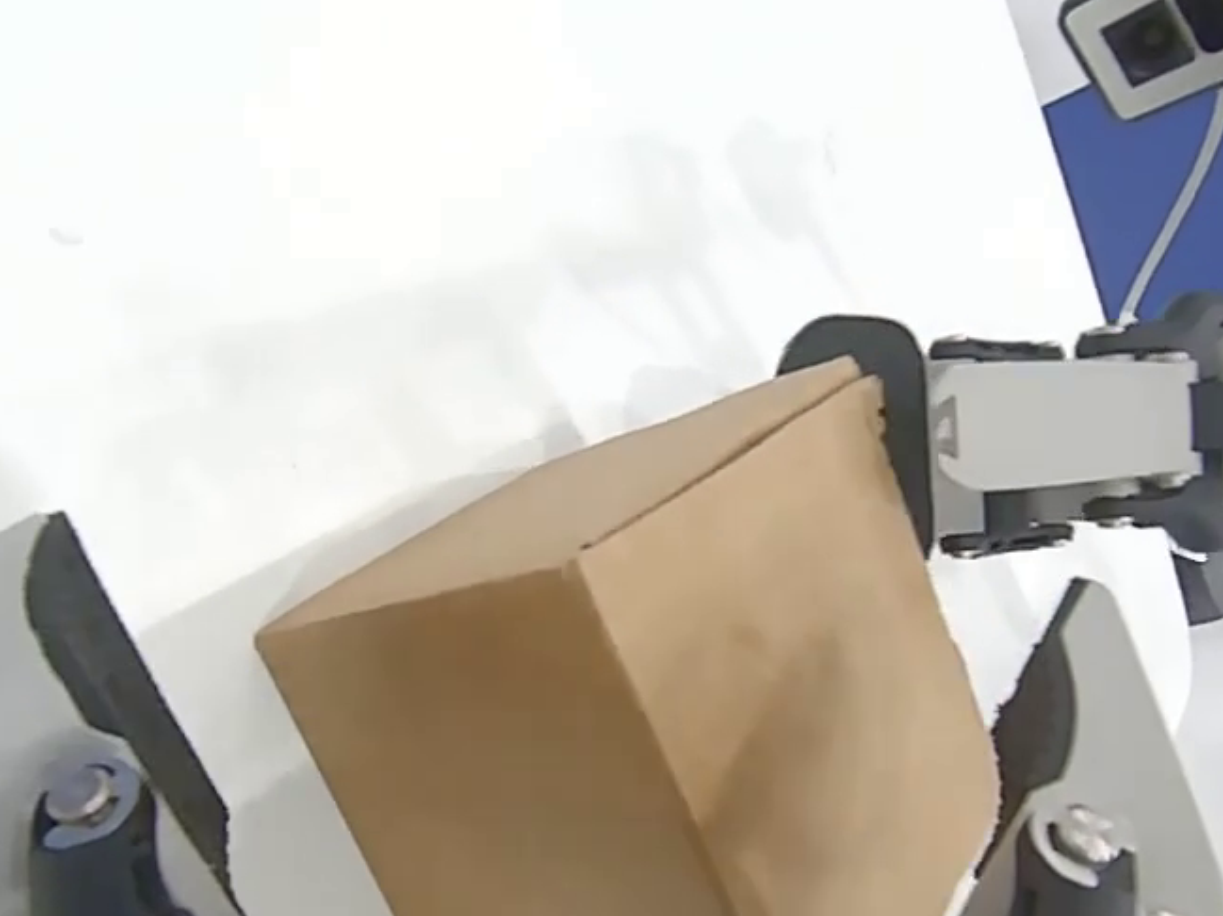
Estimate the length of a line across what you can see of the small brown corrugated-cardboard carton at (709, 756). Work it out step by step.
Actual size ≈ 10.7 cm
Edge pixels: (378, 879), (961, 664)
Apparent size = √((961 − 378)² + (879 − 664)²) = 621 px
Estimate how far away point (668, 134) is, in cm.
26.7
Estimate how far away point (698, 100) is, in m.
0.281
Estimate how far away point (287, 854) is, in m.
0.154
